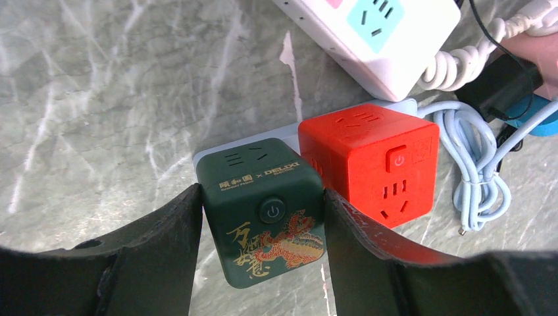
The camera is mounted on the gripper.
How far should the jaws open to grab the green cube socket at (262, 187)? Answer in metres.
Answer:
0.054 m
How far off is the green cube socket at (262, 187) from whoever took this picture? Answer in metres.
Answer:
0.125 m
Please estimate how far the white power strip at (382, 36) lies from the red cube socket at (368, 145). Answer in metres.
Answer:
0.090 m
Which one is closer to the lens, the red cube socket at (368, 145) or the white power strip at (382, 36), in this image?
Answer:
the red cube socket
